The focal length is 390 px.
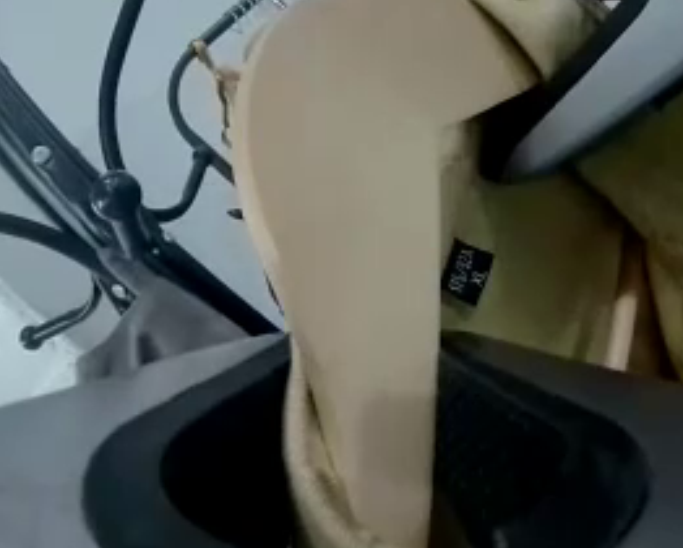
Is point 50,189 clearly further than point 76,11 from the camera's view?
No

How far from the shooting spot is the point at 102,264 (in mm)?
247

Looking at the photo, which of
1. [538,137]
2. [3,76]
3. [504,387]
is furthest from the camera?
[3,76]

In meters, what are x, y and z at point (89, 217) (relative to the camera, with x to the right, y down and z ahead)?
(-0.164, -0.028, 0.234)

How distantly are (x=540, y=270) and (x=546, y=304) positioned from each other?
0.046 ft

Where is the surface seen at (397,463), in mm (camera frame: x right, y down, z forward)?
(14, 50, 105)

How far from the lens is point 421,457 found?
0.352 feet

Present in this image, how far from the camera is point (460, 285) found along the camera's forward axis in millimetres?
134

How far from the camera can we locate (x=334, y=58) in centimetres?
9.0

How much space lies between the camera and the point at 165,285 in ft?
0.831

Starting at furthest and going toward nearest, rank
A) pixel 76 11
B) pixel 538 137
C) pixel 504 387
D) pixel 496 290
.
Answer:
pixel 76 11, pixel 496 290, pixel 538 137, pixel 504 387

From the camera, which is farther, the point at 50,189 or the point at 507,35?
the point at 50,189

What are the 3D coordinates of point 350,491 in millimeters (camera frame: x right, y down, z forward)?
(2, 55, 101)

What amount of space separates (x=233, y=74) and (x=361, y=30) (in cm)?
59.7

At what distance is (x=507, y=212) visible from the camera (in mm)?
140

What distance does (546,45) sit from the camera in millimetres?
96

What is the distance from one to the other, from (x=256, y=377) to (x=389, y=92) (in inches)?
3.08

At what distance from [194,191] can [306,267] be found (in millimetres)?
276

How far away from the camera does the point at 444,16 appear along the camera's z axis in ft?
0.325

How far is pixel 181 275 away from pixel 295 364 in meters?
0.205

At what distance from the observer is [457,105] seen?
0.340 ft

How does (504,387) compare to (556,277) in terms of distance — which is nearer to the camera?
(504,387)

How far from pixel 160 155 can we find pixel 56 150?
64.5 centimetres
